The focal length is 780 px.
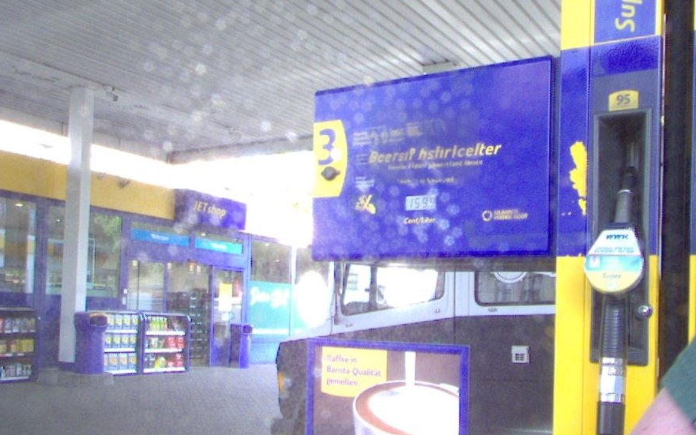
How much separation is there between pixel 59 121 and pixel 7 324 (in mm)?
4822

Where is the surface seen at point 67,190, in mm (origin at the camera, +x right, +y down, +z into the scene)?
(-4770, -425, 12921)

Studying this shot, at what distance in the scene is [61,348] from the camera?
40.1ft

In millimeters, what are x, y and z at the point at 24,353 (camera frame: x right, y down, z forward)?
(-5026, 2025, 11568)

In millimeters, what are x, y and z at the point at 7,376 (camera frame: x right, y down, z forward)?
(-5177, 2324, 11283)

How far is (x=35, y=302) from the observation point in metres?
12.4

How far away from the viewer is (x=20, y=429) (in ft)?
26.8

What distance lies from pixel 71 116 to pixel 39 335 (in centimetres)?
341

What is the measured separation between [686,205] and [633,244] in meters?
0.09

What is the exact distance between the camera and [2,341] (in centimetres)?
1129

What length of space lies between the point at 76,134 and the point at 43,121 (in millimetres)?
2626

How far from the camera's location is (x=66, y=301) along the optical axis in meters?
12.1

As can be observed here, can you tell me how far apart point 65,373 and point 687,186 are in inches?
464

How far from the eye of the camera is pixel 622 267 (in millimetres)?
1172

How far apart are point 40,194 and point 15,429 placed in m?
5.30

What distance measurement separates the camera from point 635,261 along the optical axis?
120 cm

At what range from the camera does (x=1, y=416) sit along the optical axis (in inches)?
343

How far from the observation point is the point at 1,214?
15.1 meters
